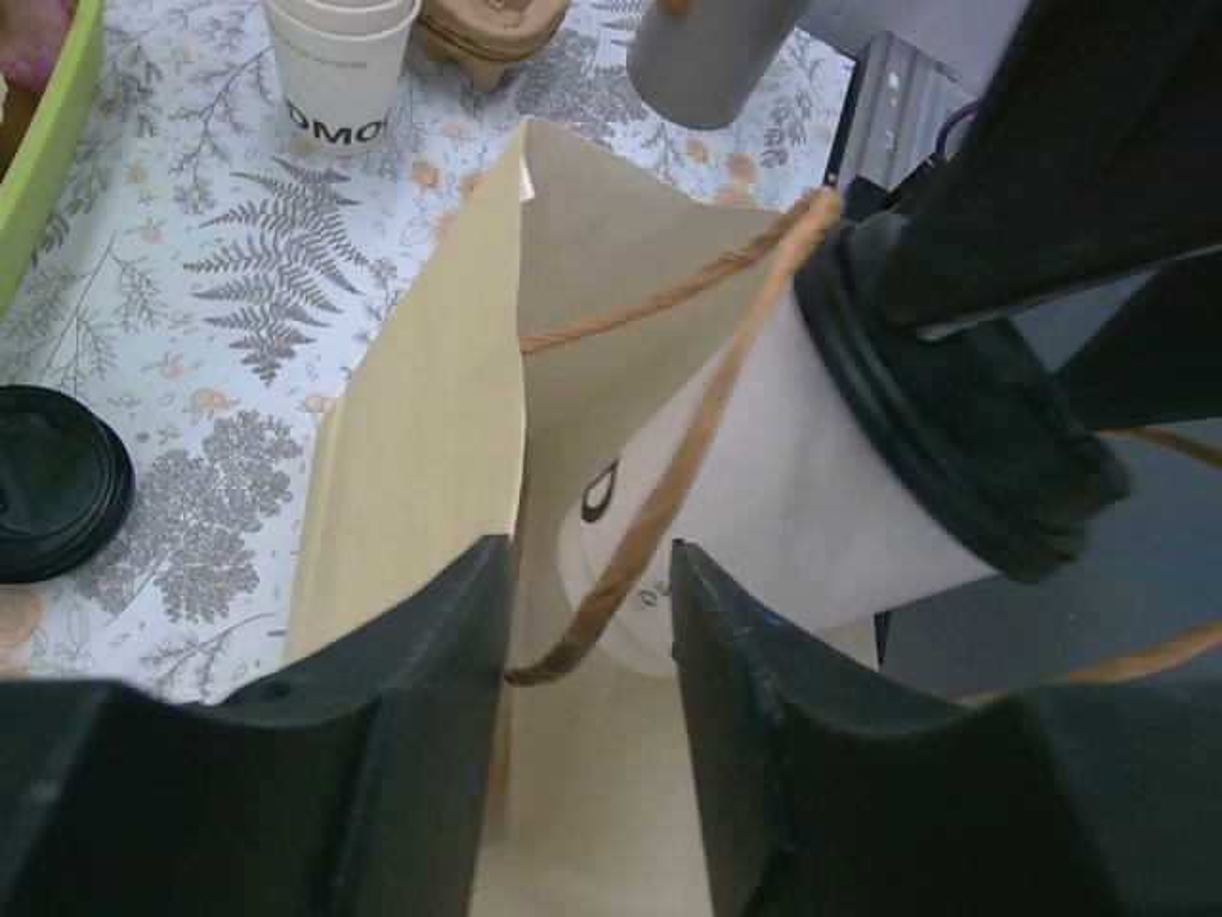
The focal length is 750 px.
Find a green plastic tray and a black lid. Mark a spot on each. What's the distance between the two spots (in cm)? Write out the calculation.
Green plastic tray: pixel (35, 176), depth ~ 35.9 cm
Black lid: pixel (65, 467), depth ~ 36.1 cm
Difference in the image plane ~ 14.1 cm
Depth difference = 36.1 - 35.9 = 0.2 cm
Total distance = sqrt(difference in the image plane**2 + depth difference**2) = sqrt(14.1**2 + 0.2**2) = 14.1 cm
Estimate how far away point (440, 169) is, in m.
0.515
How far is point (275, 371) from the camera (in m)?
0.438
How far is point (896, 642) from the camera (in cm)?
51.4
